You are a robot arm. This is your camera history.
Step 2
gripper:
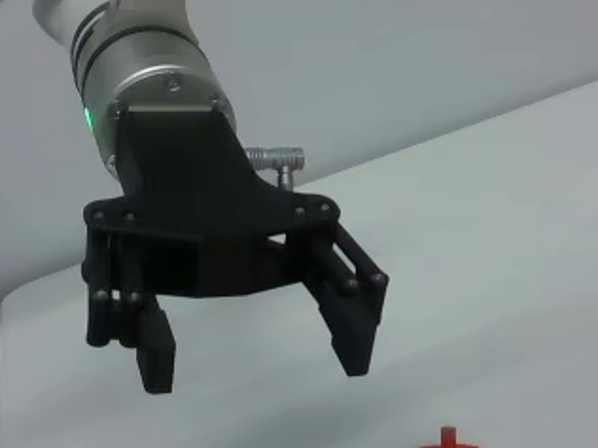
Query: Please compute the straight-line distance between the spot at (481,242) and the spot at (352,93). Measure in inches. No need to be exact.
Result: 9 inches
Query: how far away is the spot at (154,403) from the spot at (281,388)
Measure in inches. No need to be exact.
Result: 3 inches
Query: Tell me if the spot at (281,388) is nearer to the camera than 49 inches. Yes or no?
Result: yes
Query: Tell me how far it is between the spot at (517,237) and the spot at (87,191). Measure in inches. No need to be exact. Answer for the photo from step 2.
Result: 14 inches
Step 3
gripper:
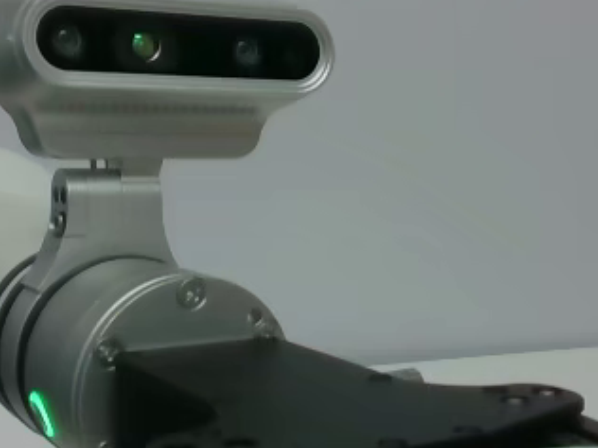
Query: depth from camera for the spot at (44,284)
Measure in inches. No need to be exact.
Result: 12 inches
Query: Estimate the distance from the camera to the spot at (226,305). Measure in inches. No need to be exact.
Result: 11 inches
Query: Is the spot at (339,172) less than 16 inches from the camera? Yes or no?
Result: no
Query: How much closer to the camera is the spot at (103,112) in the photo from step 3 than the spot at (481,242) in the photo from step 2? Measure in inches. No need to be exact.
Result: 17 inches
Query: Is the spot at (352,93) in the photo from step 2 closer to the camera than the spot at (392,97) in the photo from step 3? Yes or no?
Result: no
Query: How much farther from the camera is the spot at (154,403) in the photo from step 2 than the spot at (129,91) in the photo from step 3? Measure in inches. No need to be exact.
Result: 14 inches
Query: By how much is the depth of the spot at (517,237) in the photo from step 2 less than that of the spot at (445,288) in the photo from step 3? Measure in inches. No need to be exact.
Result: 5 inches
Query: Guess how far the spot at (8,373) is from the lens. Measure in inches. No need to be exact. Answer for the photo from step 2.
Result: 29 inches
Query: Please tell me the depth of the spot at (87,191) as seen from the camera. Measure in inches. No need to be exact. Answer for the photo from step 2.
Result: 35 inches
